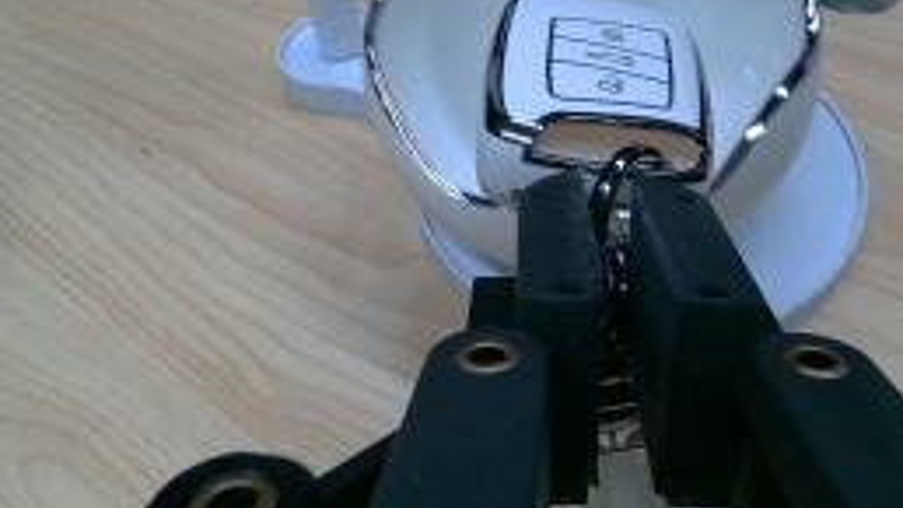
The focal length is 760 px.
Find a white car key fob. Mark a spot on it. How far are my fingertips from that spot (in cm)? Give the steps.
Where the fingertips would meet: pixel (605, 257), depth: about 11.2 cm
White car key fob: pixel (593, 89), depth: about 14.0 cm
Forward = object depth - fingertip depth = 14.0 - 11.2 = 2.8 cm
Right of the fingertips: about 0.0 cm
Down from the fingertips: about -2.9 cm
Straight-line distance = sqrt(forward^2 + right^2 + down^2) = sqrt(2.8^2 + 0.0^2 + (-2.9)^2) = 4.0 cm
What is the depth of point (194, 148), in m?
0.321
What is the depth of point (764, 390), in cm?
7.0
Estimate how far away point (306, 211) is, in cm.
29.5
